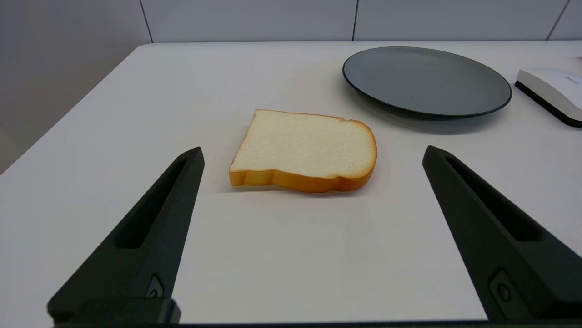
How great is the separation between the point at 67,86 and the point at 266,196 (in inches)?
24.43

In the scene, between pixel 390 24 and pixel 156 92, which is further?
pixel 390 24

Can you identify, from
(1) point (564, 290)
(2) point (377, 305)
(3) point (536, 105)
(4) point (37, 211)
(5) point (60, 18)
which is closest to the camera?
(1) point (564, 290)

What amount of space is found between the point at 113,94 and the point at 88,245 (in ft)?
0.903

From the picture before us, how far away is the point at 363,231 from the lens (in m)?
0.241

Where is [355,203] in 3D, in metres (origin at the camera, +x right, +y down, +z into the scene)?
(0.054, 0.032, 0.264)

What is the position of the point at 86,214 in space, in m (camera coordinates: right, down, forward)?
(-0.184, 0.041, 0.256)

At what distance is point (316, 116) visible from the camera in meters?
0.336

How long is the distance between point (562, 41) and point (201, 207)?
0.769m

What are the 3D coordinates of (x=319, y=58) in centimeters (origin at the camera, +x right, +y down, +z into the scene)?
(4.3, -19.4, 52.2)

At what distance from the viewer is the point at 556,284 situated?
0.206ft

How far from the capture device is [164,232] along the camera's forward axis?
8.0cm

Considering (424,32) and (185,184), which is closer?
(185,184)

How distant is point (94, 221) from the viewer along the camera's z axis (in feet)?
0.820

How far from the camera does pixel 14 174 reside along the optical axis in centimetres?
29.5

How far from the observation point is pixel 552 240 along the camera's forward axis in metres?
0.073

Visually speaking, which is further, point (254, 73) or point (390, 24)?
point (390, 24)

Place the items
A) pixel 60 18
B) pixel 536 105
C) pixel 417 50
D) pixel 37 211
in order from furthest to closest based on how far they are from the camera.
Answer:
pixel 60 18 → pixel 417 50 → pixel 536 105 → pixel 37 211

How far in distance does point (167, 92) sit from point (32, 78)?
1.385ft

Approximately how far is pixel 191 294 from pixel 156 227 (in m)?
0.147

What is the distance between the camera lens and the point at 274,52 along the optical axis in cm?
54.5

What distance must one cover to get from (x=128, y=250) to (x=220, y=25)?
593 millimetres

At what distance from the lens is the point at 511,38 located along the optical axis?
0.602m
